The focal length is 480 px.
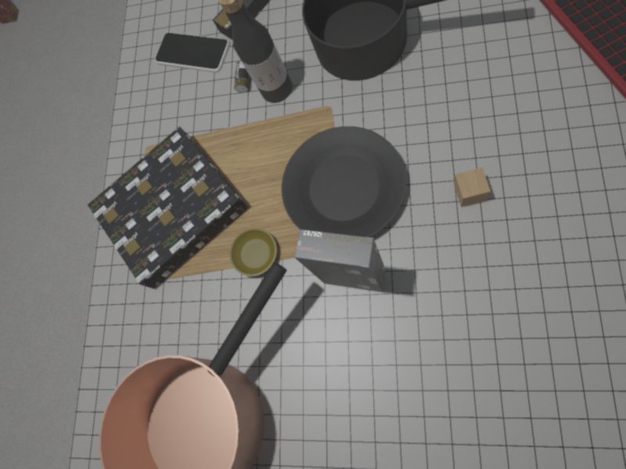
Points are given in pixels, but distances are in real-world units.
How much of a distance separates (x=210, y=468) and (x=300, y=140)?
542 mm

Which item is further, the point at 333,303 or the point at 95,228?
the point at 95,228

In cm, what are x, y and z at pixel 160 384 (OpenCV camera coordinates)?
(-24.1, 23.7, 76.2)

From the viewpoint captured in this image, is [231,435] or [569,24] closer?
[231,435]

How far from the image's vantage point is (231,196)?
784mm

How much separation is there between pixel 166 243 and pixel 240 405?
0.964ft

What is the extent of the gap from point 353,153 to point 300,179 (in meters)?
0.10

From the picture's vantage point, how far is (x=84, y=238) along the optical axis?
1715 mm

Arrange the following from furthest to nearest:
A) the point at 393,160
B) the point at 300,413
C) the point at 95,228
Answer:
the point at 95,228 > the point at 393,160 > the point at 300,413

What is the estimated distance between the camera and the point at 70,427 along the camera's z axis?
1.53m

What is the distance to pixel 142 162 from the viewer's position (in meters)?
0.84

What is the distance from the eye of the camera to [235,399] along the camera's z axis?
63.7cm

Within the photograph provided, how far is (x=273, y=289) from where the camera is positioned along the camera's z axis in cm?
63.6

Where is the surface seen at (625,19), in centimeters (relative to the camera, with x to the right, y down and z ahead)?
(48.7, -33.4, 74.9)

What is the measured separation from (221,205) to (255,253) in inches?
3.81

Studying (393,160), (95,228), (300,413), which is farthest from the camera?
(95,228)

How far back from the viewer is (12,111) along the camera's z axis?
1960 mm

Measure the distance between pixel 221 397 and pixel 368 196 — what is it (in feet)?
1.28

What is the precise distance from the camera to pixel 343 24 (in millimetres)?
878

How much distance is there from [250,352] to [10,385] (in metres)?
1.30

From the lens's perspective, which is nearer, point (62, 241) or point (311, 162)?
point (311, 162)

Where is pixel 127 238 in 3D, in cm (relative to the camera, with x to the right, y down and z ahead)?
(-31.1, 0.7, 80.6)

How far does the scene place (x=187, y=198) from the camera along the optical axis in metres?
0.80
